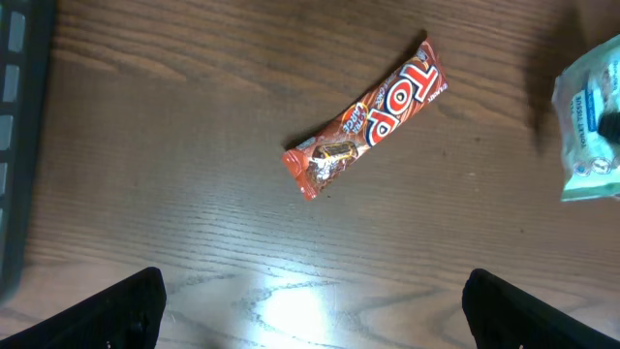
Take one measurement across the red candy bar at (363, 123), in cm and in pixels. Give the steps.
Actual size: about 17.0 cm
Edges: (295, 178), (440, 62)
Size in the image = sqrt((440 - 295)^2 + (178 - 62)^2) = 186 px
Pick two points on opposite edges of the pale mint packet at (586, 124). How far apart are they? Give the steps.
Actual size: about 12.0 cm
Edges: (586, 54), (586, 198)
Size in the image = 198 - 54 = 144 px
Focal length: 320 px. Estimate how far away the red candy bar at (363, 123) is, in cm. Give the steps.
Distance = focal length * actual size / size in the image = 320 * 17.0 / 186 = 29.2 cm
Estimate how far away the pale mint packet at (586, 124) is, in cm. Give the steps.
Distance = focal length * actual size / size in the image = 320 * 12.0 / 144 = 26.7 cm
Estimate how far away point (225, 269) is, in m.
0.313
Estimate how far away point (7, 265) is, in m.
0.273
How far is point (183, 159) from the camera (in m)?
0.294
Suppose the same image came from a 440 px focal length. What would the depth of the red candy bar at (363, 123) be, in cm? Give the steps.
Distance = focal length * actual size / size in the image = 440 * 17.0 / 186 = 40.2 cm
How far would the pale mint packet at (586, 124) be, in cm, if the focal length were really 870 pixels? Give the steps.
Distance = focal length * actual size / size in the image = 870 * 12.0 / 144 = 72.5 cm
